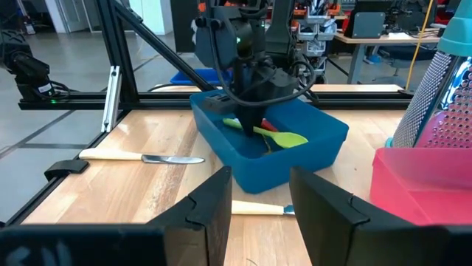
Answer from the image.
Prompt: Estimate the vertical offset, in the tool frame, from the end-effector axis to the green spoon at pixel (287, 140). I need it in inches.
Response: 3.7 in down

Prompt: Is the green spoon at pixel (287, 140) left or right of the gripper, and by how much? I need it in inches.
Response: 2.9 in to the right

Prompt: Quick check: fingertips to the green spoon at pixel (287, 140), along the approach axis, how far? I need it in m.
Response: 0.271 m

